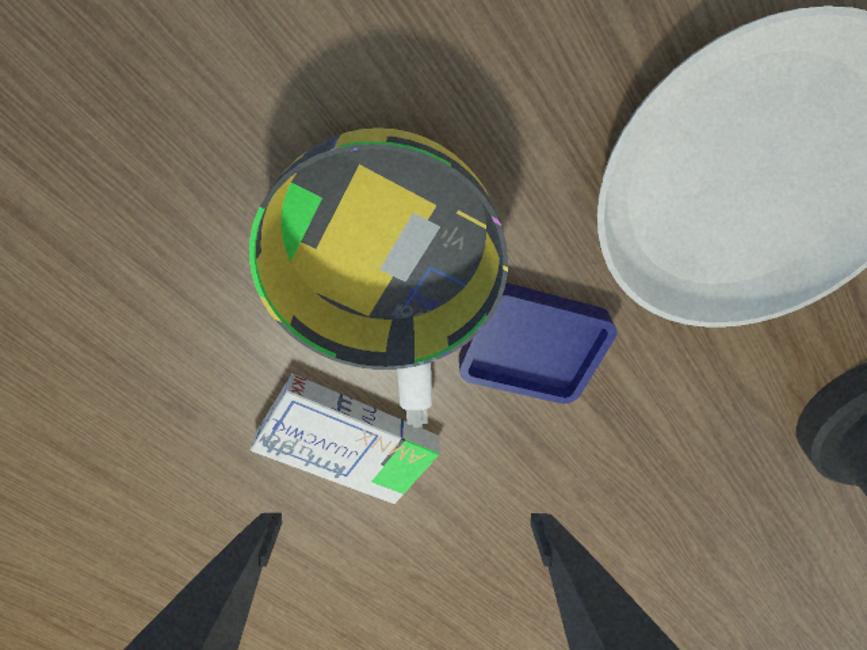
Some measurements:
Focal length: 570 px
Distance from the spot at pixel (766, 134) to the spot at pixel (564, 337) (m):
0.13
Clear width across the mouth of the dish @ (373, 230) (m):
0.10
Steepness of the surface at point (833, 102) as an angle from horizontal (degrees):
0
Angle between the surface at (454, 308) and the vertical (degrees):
14
